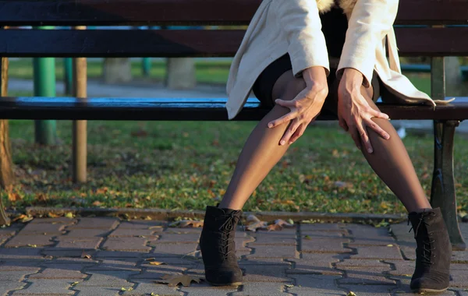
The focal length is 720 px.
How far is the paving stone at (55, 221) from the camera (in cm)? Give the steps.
Edge pixels: (30, 221), (77, 221)
Actual size ≈ 24.2 cm
Apparent size = 77 - 30 = 47 px
Distance = focal length · actual size / apparent size = 720 · 24.2 / 47 = 370.7 cm
